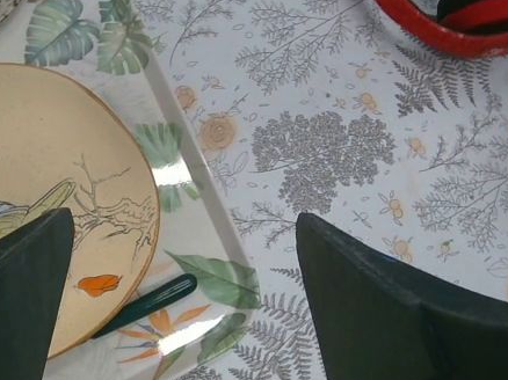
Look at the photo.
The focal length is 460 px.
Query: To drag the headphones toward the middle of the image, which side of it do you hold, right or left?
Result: Left.
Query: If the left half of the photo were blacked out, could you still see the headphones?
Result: Yes.
